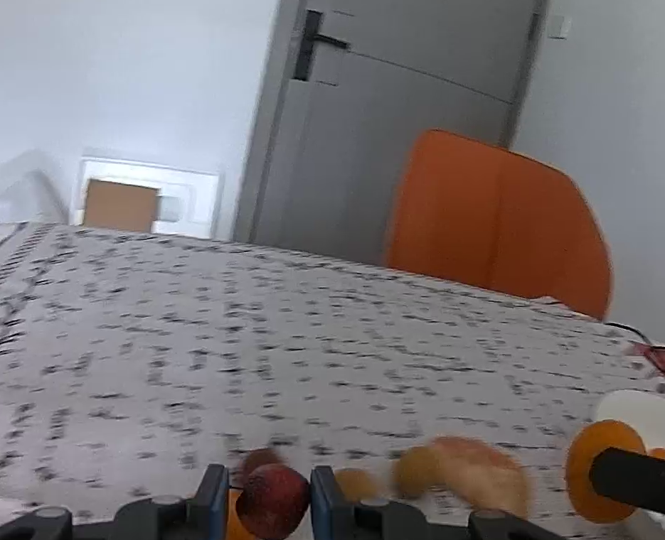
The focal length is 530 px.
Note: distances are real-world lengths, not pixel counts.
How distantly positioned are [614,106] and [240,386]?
1.428m

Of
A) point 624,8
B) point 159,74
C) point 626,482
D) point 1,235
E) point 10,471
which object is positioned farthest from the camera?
point 159,74

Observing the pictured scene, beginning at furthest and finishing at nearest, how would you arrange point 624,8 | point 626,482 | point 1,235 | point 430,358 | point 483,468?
point 624,8, point 1,235, point 430,358, point 483,468, point 626,482

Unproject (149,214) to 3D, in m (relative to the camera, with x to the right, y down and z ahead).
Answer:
(-0.582, -0.192, 1.634)

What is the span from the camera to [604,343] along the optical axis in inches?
21.74

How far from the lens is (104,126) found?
5.119 feet

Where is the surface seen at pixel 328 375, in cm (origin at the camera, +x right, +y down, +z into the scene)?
(-0.2, 6.8, 33.9)

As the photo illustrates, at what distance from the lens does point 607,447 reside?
0.166 meters

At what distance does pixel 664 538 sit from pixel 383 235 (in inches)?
65.82

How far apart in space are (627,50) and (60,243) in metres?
1.484

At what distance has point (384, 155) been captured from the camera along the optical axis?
1763 mm

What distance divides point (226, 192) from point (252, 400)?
4.922 feet

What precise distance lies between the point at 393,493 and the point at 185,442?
11.1 cm

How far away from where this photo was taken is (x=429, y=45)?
1.647 metres

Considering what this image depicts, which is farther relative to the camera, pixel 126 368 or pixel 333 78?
pixel 333 78

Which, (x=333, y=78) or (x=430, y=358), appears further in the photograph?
(x=333, y=78)

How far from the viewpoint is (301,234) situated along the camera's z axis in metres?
1.815

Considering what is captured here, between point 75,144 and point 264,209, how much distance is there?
0.675 meters

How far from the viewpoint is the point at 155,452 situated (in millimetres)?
233

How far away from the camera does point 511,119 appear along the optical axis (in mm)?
1784

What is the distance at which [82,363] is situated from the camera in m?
0.284

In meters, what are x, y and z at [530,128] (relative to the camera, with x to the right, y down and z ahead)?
(0.690, -0.507, 1.717)

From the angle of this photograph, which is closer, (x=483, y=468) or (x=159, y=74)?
(x=483, y=468)
